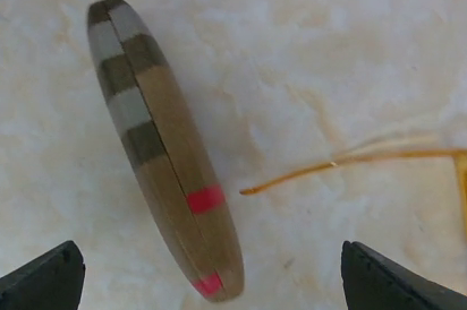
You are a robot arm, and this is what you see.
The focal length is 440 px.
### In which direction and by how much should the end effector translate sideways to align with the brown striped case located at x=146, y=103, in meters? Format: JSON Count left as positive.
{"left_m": 0.029}

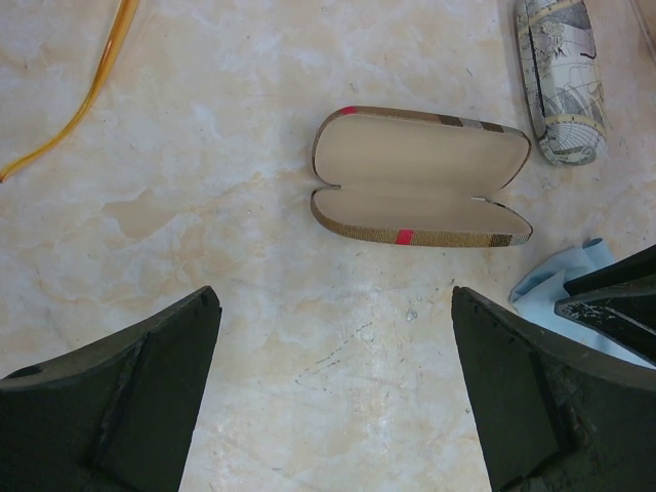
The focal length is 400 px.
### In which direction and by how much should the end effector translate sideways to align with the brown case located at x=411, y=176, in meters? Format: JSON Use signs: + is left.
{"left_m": -0.056}

